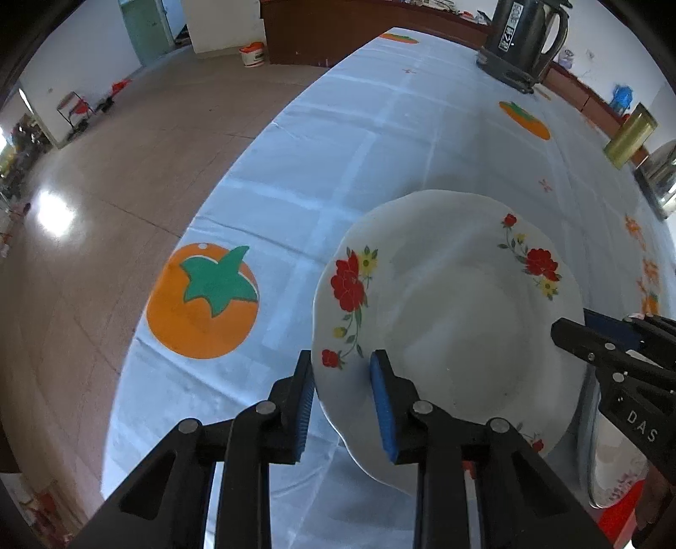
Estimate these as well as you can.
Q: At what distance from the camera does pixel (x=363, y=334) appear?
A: I'd estimate 13.0cm.
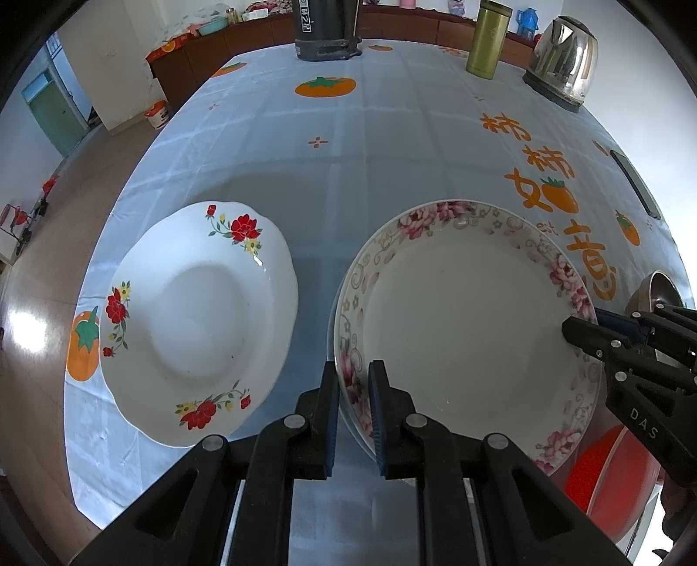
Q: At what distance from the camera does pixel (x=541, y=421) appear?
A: I'd estimate 12.3cm.
